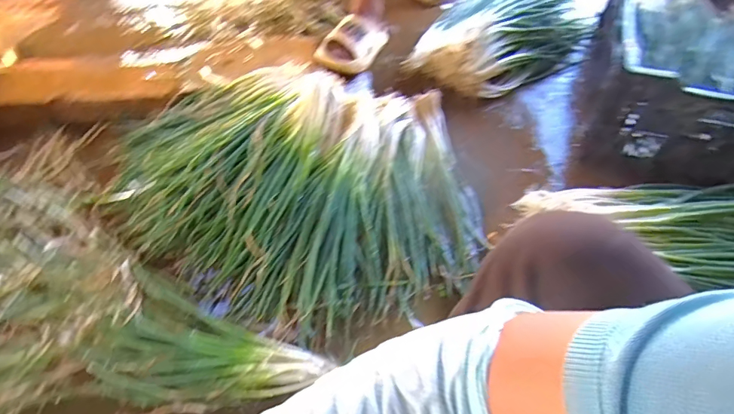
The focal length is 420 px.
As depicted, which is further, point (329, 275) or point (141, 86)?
point (141, 86)

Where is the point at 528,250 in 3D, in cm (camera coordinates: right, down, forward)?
(14.2, 3.9, 37.4)

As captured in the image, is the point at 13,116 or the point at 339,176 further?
the point at 13,116

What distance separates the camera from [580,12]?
145.0 centimetres

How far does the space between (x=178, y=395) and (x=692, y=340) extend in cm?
66.8

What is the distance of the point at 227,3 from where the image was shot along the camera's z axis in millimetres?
1278

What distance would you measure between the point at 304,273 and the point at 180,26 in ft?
2.96

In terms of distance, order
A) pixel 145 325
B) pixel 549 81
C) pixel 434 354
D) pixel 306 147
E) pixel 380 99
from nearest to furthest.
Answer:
pixel 434 354, pixel 145 325, pixel 306 147, pixel 380 99, pixel 549 81

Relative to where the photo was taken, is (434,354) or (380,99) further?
(380,99)

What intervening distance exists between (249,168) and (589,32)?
0.98 metres

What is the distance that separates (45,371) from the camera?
661 mm

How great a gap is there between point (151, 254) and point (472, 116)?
76.4 cm

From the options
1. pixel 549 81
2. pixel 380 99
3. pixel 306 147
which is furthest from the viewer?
pixel 549 81

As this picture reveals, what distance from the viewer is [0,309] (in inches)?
27.97

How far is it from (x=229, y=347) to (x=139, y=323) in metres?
0.15

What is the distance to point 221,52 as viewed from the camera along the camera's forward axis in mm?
1076

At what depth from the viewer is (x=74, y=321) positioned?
0.70 metres

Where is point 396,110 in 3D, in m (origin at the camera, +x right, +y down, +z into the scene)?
(0.062, -0.203, 0.893)

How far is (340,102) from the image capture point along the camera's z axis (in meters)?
0.84

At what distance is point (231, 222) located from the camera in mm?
757

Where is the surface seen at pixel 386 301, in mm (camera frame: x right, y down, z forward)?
(34, 167, 741)

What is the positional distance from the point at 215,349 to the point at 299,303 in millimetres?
154

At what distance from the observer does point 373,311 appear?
73.3 cm
